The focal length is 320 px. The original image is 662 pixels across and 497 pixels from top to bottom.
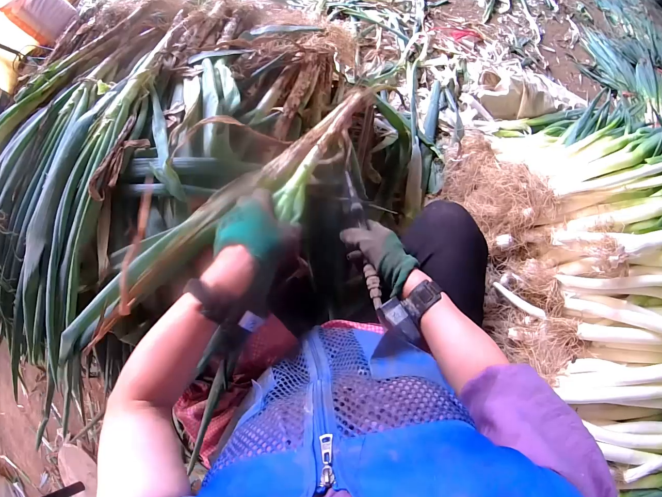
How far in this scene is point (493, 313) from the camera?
23.65 inches

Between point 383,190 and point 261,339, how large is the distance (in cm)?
61.1

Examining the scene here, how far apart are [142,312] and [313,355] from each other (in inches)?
10.34

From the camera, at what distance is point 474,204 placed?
681 mm

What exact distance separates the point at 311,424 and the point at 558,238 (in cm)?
51.0

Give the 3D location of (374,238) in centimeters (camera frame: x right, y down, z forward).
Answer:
(6.6, -1.5, 48.1)

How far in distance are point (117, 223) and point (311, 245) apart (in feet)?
1.223

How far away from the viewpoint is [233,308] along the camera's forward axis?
341mm

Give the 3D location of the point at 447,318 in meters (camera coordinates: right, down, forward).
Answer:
(0.161, 0.090, 0.406)

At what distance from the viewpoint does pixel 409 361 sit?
1.015ft

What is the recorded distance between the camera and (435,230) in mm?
503

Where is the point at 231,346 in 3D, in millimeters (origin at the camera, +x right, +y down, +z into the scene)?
(-122, 121, 367)

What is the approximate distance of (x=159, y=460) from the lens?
0.184 meters

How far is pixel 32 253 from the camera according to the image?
311mm

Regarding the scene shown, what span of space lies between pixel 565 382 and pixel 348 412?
1.345ft

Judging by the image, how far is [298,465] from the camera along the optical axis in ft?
0.625

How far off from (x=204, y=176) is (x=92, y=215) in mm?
178

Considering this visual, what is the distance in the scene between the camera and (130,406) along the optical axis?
9.55 inches
